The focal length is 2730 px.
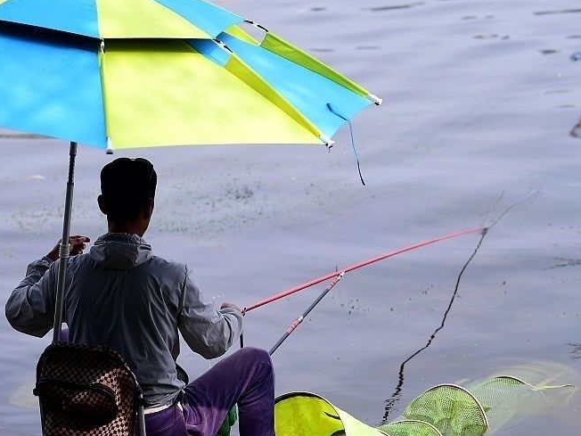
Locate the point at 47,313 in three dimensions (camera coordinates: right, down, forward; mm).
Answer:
(-788, 310, 8833)

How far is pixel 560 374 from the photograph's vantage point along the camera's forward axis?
511 inches

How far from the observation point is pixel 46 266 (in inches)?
353

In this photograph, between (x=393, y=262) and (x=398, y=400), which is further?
(x=393, y=262)

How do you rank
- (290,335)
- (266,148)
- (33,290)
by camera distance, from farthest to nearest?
(266,148), (290,335), (33,290)

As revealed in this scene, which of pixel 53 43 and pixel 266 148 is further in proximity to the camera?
pixel 266 148

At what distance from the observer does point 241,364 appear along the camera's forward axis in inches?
357

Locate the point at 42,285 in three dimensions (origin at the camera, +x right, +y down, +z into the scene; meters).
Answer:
(-0.80, 0.22, 8.79)

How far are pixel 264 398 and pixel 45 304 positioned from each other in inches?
35.6

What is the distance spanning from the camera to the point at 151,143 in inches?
289

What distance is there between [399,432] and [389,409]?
101 cm

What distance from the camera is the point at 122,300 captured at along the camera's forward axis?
8.49m

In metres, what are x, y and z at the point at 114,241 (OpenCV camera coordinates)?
(-0.55, 0.07, 8.44)

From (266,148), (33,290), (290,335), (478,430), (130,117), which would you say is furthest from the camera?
(266,148)

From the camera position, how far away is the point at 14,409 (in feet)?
41.6

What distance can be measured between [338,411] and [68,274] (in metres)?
1.67

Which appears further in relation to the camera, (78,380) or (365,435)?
(365,435)

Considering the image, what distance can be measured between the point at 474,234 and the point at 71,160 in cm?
851

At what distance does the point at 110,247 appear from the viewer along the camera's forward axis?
27.6 ft

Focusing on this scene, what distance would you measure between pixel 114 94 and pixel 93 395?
1018mm

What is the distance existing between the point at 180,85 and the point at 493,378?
16.3ft

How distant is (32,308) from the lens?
8808mm

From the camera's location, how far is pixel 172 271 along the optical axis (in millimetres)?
8516
